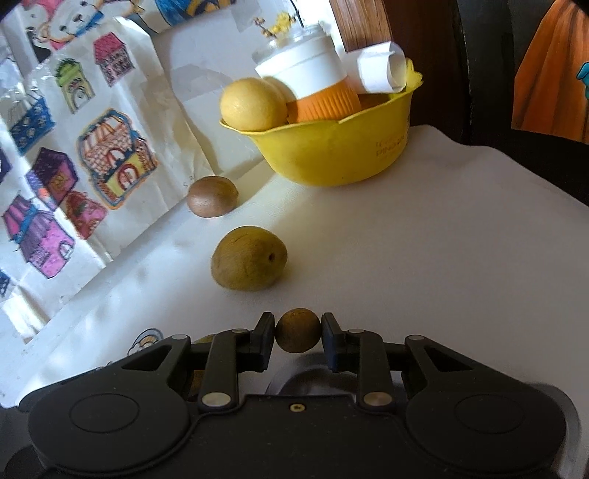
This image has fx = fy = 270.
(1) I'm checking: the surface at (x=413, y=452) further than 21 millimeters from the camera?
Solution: Yes
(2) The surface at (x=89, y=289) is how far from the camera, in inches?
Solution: 11.5 inches
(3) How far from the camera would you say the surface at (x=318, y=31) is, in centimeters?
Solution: 19.1 centimeters
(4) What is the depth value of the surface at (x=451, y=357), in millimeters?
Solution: 70 millimeters
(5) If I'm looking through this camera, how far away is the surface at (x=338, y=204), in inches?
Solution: 10.7 inches
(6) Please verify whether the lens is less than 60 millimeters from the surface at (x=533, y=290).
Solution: No
